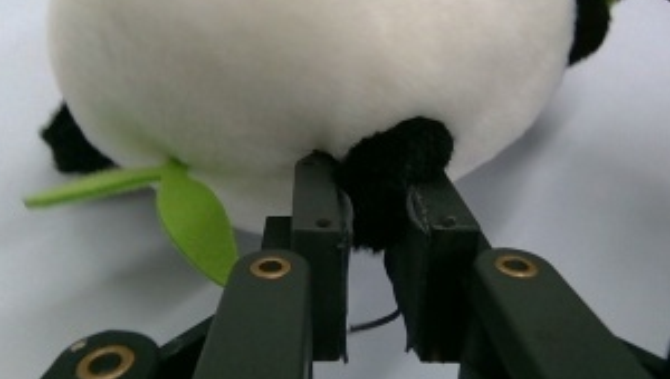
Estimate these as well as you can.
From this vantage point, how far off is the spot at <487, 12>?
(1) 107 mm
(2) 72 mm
1
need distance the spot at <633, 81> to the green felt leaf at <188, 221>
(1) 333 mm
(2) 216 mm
1
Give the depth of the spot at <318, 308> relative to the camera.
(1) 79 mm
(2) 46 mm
1
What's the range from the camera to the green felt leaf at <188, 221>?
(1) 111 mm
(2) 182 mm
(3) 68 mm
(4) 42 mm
1
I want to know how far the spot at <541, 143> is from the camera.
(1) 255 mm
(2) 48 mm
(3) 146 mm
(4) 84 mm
1
